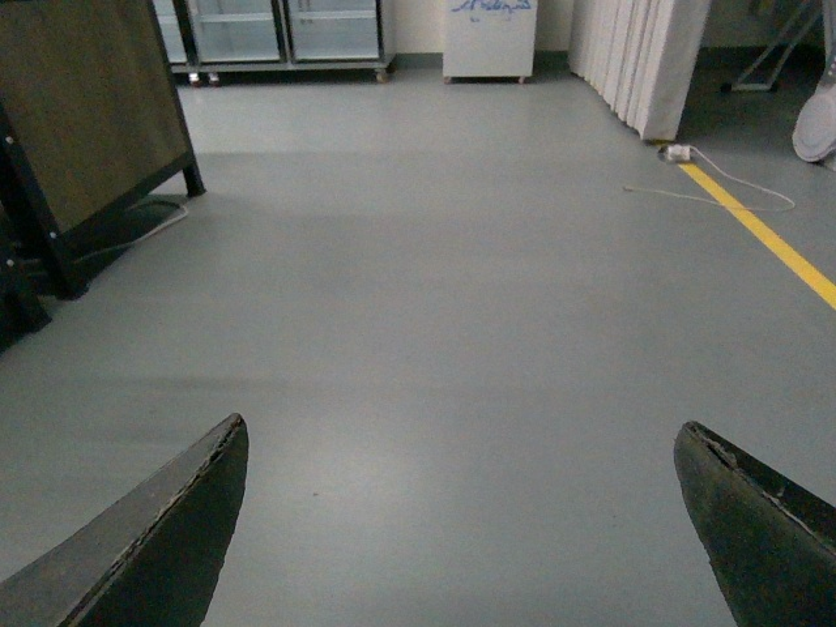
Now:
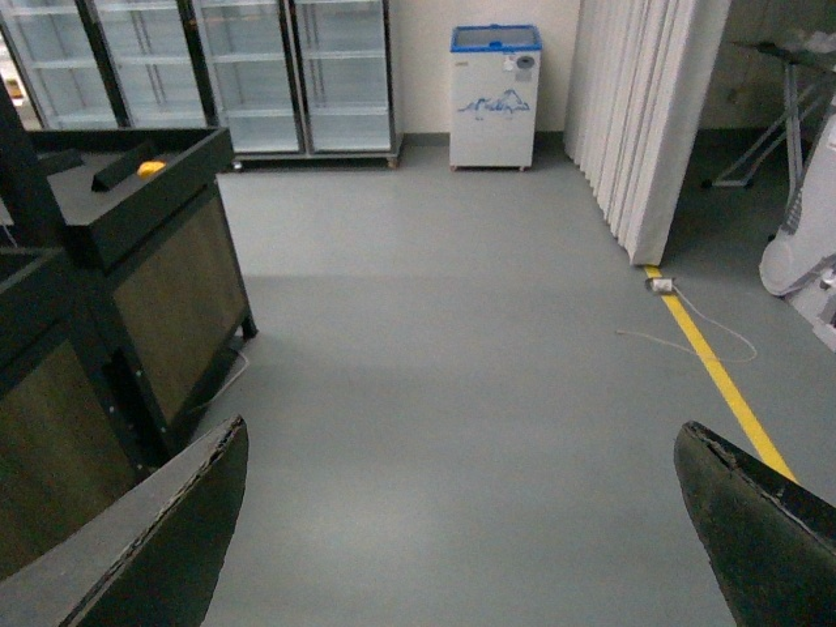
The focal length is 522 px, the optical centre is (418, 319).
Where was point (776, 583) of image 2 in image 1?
on the gripper
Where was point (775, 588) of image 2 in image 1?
on the gripper
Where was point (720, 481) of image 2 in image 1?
on the gripper
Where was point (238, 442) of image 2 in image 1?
on the gripper
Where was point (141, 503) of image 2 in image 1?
on the gripper
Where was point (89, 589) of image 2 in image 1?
on the gripper
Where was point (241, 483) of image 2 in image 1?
on the gripper
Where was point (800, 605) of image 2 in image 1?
on the gripper
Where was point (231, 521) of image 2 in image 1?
on the gripper
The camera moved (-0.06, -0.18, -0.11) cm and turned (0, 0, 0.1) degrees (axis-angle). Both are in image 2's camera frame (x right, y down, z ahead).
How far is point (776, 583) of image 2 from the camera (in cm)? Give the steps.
Same point in image 1: it moves with the camera, so can't triangulate
Depth by eye ≈ 7.6 cm
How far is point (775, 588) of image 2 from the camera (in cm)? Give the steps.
Same point in image 1: it moves with the camera, so can't triangulate
Depth by eye ≈ 7.6 cm
